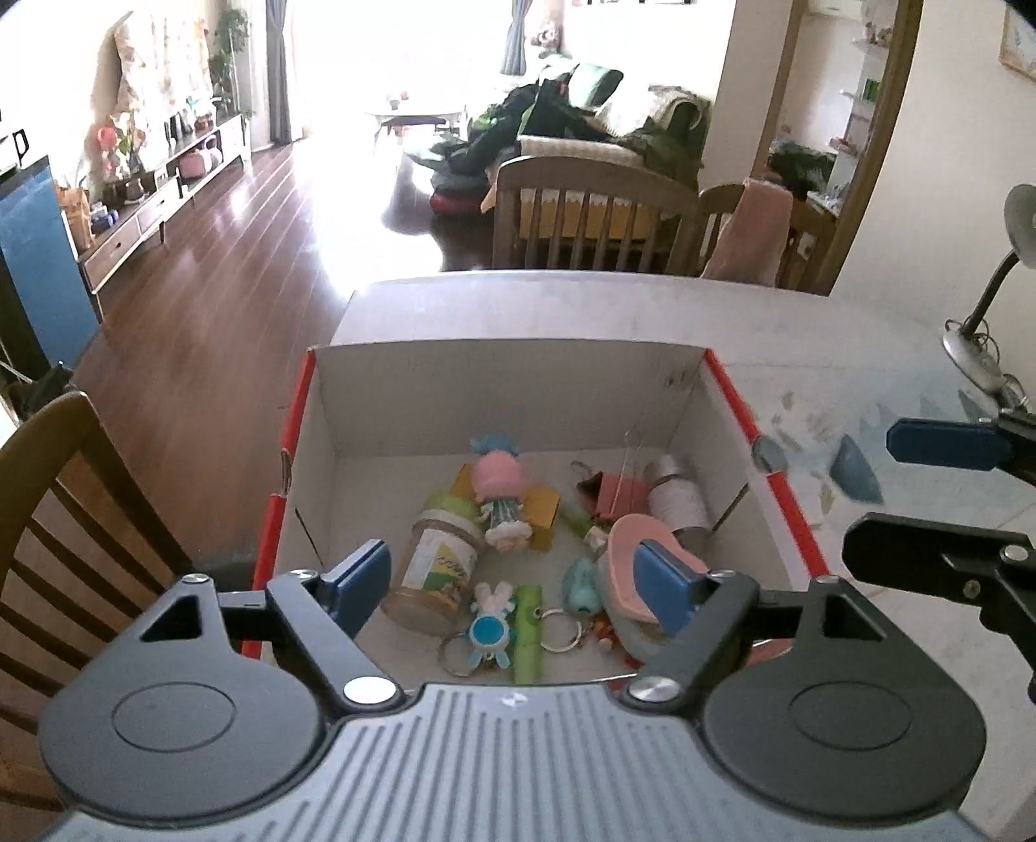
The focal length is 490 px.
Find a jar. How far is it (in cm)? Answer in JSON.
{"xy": [429, 594], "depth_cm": 25.4}
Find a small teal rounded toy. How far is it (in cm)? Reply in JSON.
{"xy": [581, 598], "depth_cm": 28.0}
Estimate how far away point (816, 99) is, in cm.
296.0
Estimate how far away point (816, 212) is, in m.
0.969
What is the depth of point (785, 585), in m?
0.231
